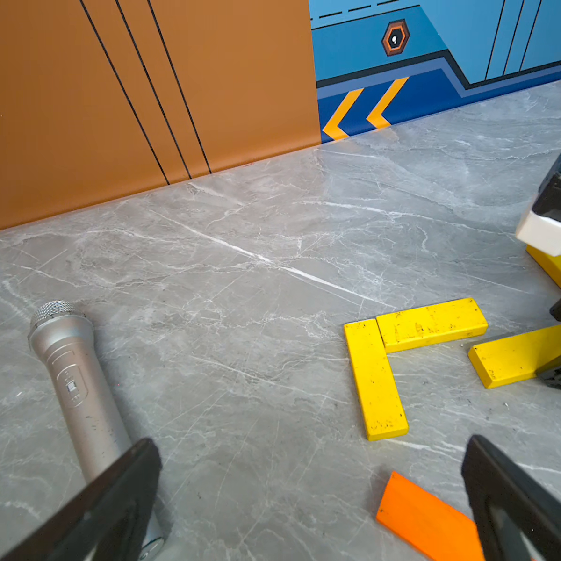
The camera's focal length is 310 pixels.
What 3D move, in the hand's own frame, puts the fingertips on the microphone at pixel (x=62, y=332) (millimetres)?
224mm to the left; 82mm down; 167mm forward.
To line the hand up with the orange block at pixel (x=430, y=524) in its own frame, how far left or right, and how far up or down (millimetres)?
71mm to the right; 126mm down.
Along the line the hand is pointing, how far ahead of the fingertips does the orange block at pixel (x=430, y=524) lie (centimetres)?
About 4cm.
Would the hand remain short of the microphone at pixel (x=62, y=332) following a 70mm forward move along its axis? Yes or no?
Yes.
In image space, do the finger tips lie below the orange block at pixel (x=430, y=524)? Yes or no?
No.
